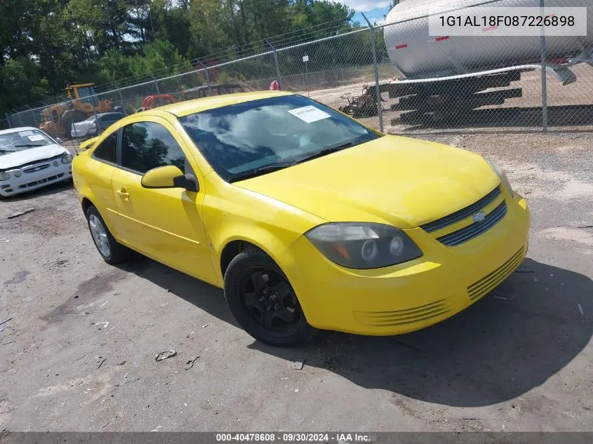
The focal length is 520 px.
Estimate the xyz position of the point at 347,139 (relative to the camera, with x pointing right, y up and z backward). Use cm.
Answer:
(40, 65, -407)

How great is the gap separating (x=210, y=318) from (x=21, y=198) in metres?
8.84

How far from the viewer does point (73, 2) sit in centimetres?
4809

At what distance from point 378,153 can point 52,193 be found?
362 inches

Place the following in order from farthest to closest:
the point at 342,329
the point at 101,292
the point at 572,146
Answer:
the point at 572,146 → the point at 101,292 → the point at 342,329

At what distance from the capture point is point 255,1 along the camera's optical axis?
57.6 m

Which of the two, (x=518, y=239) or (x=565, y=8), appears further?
(x=565, y=8)

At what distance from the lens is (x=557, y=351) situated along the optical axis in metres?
2.93

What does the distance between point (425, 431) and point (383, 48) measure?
11858 mm

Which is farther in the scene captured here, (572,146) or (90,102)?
(90,102)

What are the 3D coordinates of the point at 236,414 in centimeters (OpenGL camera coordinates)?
(-33, -107, -286)

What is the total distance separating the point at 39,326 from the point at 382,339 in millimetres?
2995

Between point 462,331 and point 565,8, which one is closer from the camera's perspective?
point 462,331

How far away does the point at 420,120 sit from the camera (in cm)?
1205

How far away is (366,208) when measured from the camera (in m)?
2.88

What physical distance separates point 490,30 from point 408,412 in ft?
29.1

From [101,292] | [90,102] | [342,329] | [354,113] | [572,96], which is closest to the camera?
[342,329]

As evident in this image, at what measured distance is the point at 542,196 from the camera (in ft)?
18.6

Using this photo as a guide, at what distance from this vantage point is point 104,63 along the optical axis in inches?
1838

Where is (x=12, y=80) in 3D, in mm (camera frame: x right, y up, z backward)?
(-19690, 9845, -35812)

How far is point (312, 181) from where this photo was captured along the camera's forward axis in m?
3.25

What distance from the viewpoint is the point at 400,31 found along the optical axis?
11109 millimetres

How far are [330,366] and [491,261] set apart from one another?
1.13 m
